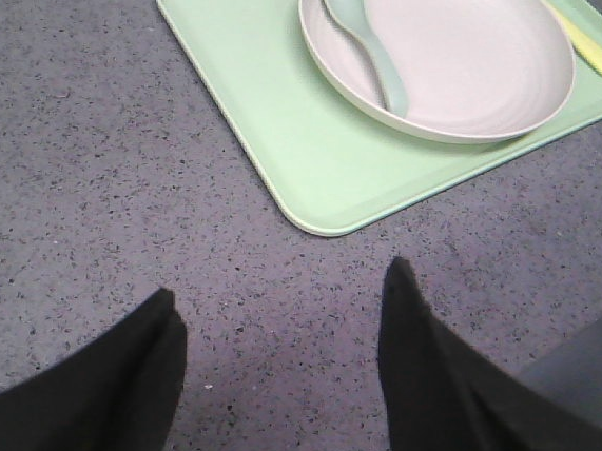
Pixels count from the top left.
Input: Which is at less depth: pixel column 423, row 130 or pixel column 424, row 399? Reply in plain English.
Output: Between pixel column 423, row 130 and pixel column 424, row 399, the one closer to the camera is pixel column 424, row 399.
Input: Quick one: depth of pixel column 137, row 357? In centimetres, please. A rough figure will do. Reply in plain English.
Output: In camera coordinates, pixel column 137, row 357 has a depth of 9 centimeters.
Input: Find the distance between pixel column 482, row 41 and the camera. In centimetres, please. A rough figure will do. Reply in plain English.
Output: The estimated depth of pixel column 482, row 41 from the camera is 45 centimeters.
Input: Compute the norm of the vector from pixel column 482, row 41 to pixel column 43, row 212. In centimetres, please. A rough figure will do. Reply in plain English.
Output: distance from pixel column 482, row 41 to pixel column 43, row 212 is roughly 37 centimeters
